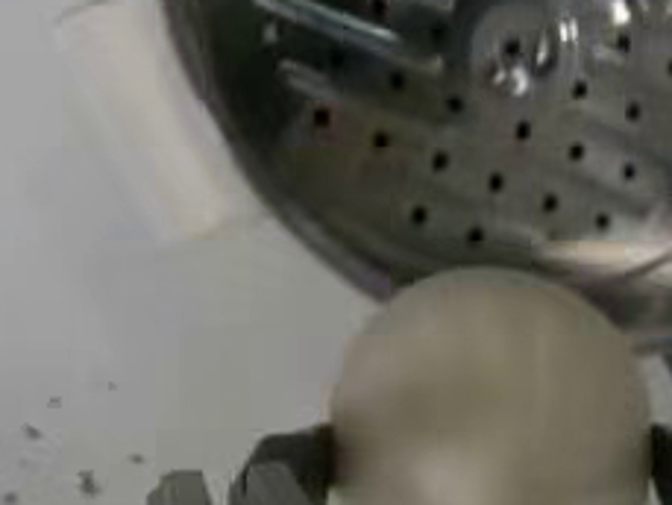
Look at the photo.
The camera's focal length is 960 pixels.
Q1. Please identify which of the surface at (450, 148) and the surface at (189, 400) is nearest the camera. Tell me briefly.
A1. The surface at (450, 148) is nearer.

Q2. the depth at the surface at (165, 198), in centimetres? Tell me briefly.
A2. It's about 31.3cm away.

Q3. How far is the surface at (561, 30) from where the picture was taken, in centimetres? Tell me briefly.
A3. The surface at (561, 30) sits about 35.7cm away.

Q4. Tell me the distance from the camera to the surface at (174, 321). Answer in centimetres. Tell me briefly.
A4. It's roughly 53.5cm from the lens.

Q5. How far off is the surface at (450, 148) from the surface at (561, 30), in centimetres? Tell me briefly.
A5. They're about 6.2cm apart.

